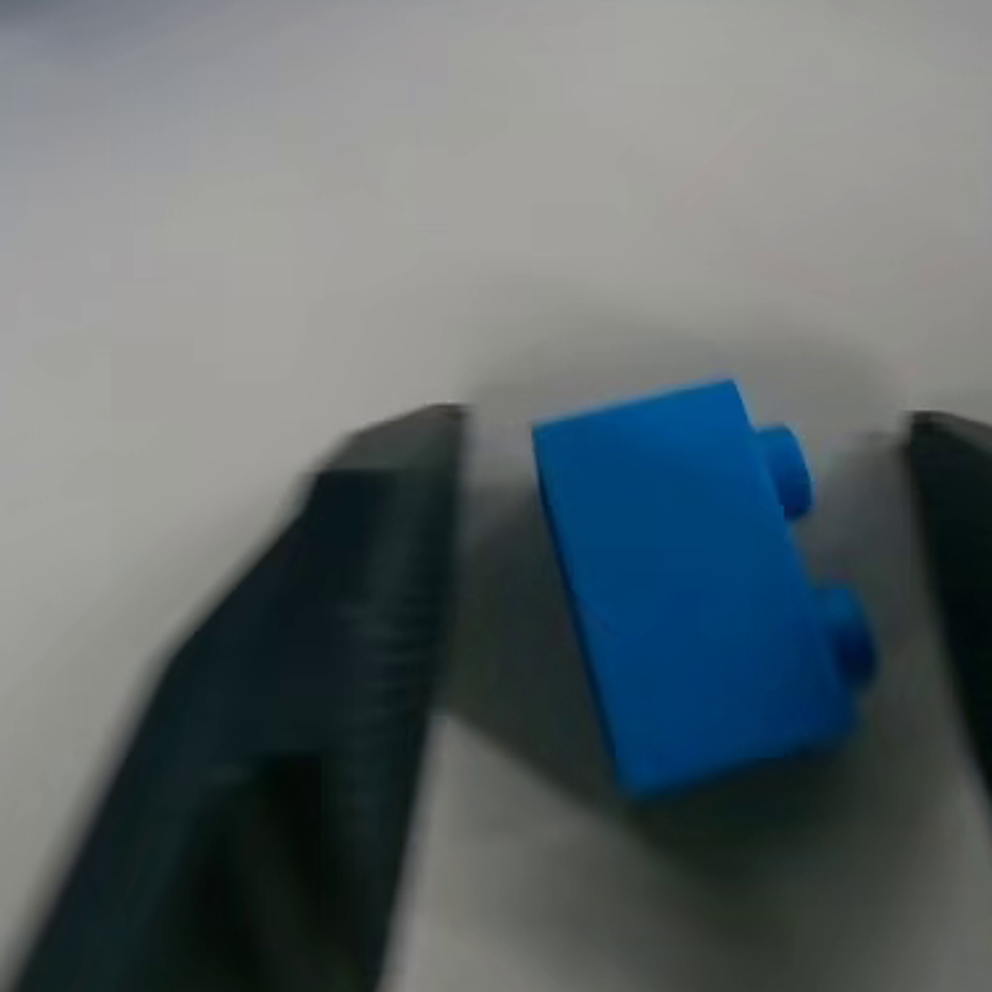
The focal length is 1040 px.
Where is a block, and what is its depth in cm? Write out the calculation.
Location: (695, 593)
Opposite edges: (657, 397), (756, 763)
Apparent span = √((756 − 657)² + (763 − 397)²) = 379 px
Physical span ≈ 3.2 cm
Depth = focal length × physical span / apparent span = 1040 × 3.2 / 379 = 8.8 cm
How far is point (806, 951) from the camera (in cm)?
7.9
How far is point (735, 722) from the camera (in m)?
0.079
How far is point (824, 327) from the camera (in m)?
0.107
